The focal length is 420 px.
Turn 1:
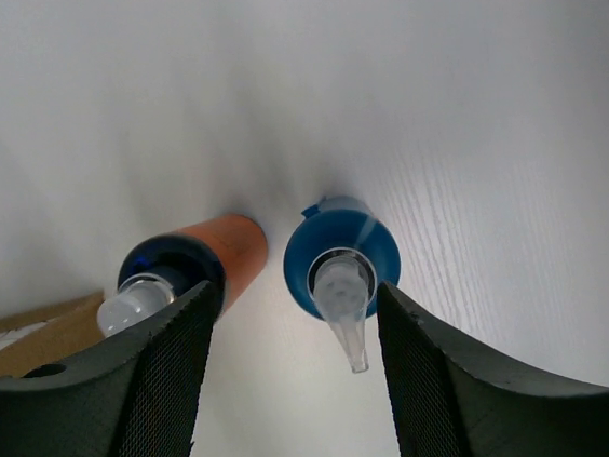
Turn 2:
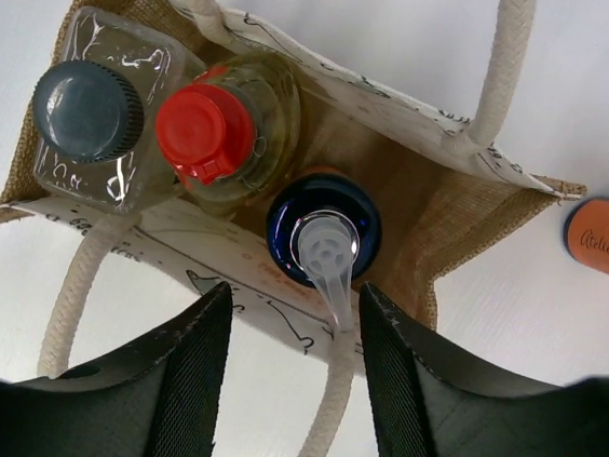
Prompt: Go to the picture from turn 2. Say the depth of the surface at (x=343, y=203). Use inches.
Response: 7.4 inches

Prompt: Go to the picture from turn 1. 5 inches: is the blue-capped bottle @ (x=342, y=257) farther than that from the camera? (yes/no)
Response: yes

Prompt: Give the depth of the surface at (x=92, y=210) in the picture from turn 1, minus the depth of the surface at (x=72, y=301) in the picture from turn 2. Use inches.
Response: 7.1 inches

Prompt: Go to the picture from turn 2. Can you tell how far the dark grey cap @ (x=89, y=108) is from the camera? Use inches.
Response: 5.7 inches

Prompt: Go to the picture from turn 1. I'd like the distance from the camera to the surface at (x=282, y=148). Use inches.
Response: 12.7 inches

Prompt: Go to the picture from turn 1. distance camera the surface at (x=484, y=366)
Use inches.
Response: 3.1 inches

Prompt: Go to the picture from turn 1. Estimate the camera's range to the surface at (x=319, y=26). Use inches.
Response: 12.2 inches

